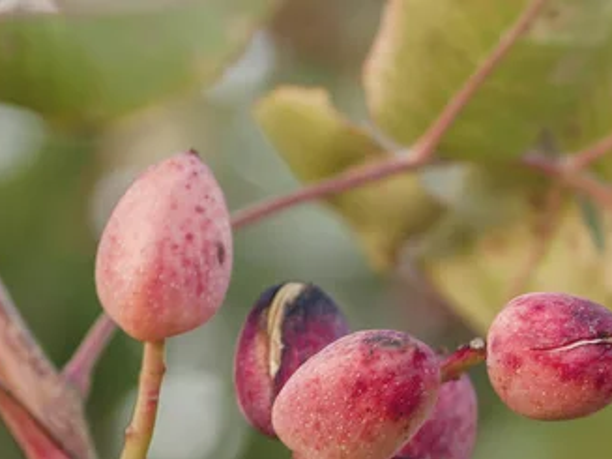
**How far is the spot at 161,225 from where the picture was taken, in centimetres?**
25.9 cm or so.

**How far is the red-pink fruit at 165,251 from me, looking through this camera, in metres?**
Roughly 0.260 m from the viewpoint.

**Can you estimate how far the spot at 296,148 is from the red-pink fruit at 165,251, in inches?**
About 3.0 in.

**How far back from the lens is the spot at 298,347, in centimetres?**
It's about 26.6 cm away.

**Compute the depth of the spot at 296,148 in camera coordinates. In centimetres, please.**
About 33.3 cm from the camera.

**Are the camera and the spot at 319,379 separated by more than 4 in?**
Yes

